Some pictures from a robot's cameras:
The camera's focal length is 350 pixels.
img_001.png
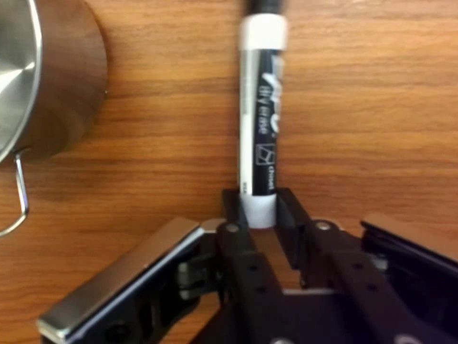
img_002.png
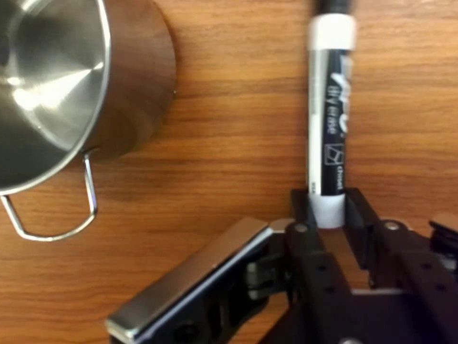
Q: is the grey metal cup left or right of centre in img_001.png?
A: Left
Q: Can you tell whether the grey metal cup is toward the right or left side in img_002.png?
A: Left
